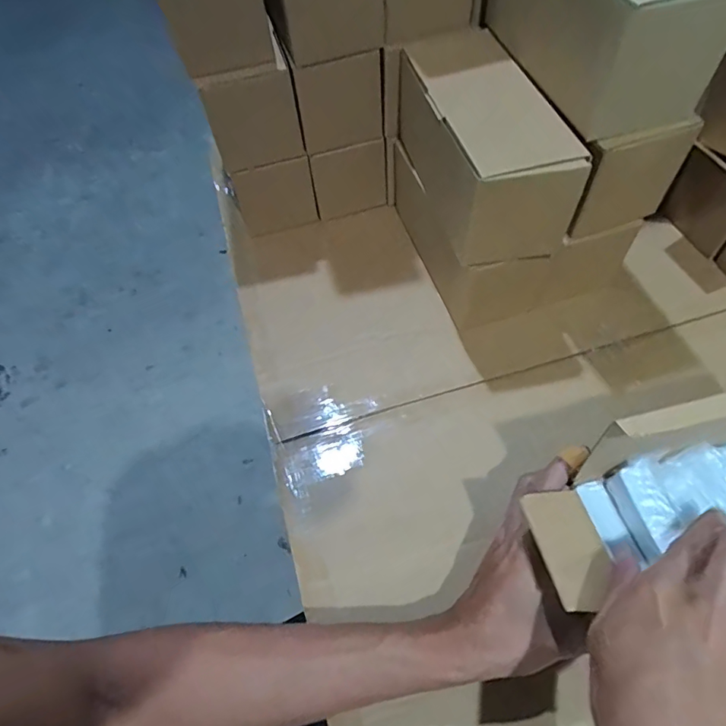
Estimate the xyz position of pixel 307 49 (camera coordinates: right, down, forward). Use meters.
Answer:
(-0.054, -0.305, 0.485)

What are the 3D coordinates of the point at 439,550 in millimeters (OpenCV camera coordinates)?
(66, 162, 422)

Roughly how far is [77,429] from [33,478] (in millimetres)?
161

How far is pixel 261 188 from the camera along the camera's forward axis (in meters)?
0.597

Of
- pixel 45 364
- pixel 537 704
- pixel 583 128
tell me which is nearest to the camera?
pixel 537 704

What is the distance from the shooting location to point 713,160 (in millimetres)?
526

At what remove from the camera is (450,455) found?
18.40 inches

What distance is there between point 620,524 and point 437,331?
27.0 cm

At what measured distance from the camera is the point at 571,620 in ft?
1.029

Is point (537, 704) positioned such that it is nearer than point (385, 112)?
Yes

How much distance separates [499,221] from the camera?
427 millimetres

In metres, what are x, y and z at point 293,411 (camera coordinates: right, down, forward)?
(-0.071, 0.050, 0.500)

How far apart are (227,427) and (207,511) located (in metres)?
0.235

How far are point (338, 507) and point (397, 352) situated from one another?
0.179 meters

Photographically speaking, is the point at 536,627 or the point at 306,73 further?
the point at 306,73

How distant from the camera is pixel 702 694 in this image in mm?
213

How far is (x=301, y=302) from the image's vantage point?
57.5 cm

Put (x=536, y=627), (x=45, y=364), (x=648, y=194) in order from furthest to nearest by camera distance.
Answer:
(x=45, y=364)
(x=648, y=194)
(x=536, y=627)

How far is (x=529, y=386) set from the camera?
502 mm

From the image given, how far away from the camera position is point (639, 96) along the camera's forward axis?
1.238 feet

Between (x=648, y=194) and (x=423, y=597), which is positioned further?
(x=648, y=194)

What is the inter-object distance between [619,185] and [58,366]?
5.125ft

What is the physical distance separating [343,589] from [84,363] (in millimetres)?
1373
